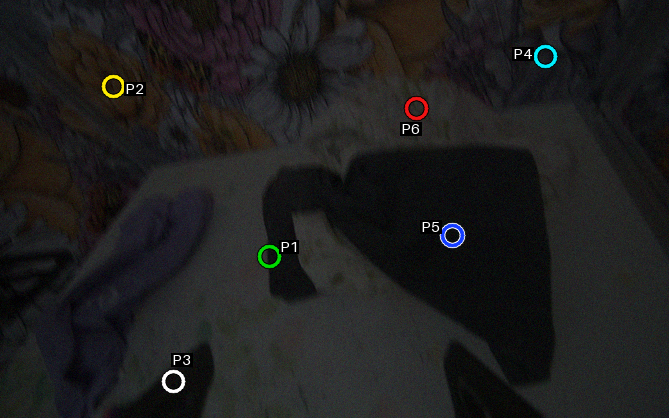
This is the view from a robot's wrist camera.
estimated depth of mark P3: 7 centimeters
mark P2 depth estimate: 62 centimeters
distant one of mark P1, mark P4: Mark P4
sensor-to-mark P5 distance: 28 centimeters
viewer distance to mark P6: 31 centimeters
